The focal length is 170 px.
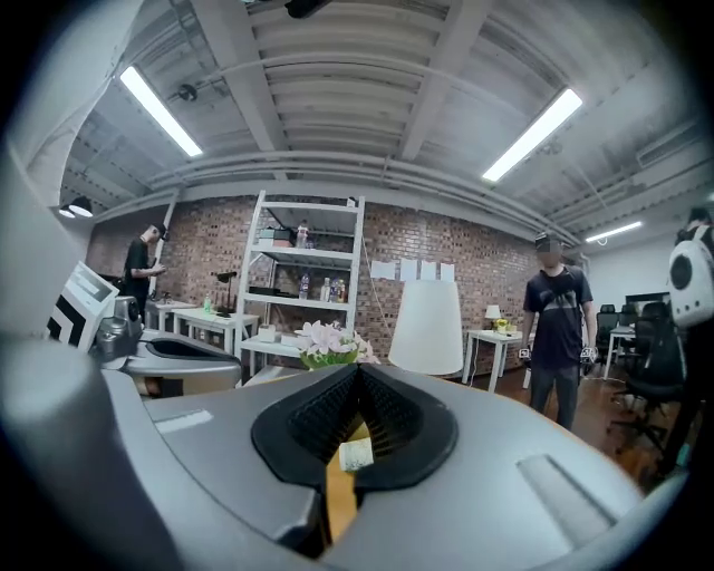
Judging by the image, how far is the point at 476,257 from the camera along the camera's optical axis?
215.2 cm

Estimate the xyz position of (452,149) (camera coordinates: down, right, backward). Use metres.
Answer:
(-1.638, 1.148, -1.608)

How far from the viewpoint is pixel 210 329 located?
1.275 meters

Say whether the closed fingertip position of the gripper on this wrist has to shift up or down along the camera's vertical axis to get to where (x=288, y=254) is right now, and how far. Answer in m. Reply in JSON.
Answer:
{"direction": "up", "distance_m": 0.296}

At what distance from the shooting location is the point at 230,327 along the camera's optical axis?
1.271 m

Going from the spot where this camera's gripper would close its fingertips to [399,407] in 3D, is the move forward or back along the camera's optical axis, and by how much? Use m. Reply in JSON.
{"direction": "back", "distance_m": 0.039}

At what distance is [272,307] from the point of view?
1.845m

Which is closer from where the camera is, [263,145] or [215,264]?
[263,145]

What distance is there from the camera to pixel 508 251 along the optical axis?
7.303 feet

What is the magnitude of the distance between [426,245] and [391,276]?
64.5 centimetres

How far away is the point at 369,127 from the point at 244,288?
6.990ft

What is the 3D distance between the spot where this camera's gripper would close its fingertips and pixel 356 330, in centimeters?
187.4

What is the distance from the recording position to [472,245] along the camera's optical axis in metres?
2.163

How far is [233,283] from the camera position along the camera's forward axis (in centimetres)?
185.1

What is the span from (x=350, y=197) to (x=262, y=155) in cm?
125.3

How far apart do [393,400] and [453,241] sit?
2517mm

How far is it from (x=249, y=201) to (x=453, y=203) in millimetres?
2965

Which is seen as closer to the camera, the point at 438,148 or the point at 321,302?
the point at 321,302

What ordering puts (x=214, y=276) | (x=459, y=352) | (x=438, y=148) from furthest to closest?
(x=214, y=276), (x=438, y=148), (x=459, y=352)

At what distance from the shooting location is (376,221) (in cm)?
206.7

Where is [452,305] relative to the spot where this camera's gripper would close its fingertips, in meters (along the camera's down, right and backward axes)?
(-0.011, 0.180, -0.183)

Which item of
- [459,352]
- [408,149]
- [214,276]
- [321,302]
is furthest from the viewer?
[214,276]

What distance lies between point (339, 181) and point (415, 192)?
1.075m

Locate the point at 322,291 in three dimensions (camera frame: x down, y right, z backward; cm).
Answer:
(8.0, -31.1, -141.4)

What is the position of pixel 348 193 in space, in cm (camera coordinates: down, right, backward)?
(-118.2, -14.5, -208.5)

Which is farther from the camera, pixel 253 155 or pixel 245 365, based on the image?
pixel 245 365

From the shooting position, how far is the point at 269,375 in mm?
1462
